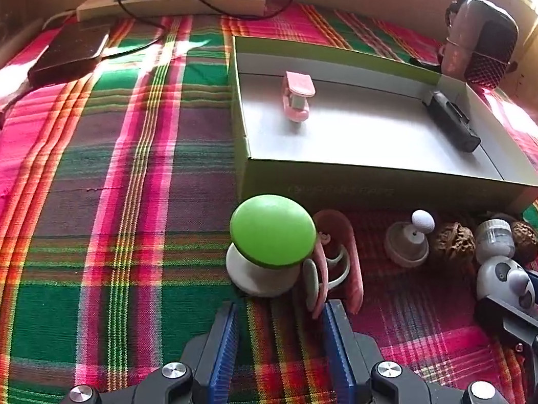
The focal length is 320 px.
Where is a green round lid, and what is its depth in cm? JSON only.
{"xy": [272, 229], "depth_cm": 11.8}
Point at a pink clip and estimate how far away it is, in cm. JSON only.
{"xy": [297, 85], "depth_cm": 19.4}
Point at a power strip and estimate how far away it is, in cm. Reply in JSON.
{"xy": [234, 0], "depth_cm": 32.3}
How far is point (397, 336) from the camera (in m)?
0.135
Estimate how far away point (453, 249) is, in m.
0.145
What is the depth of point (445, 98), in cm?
25.0
